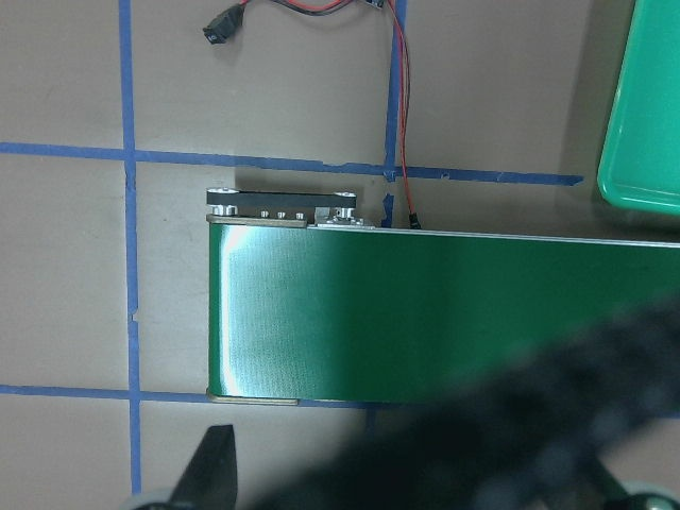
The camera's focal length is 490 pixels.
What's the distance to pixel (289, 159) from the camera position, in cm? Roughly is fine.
46
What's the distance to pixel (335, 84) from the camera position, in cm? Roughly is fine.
45
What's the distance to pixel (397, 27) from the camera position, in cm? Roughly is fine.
44
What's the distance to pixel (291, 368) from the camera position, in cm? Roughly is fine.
42
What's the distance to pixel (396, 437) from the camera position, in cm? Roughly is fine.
22
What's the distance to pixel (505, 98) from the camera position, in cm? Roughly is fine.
45
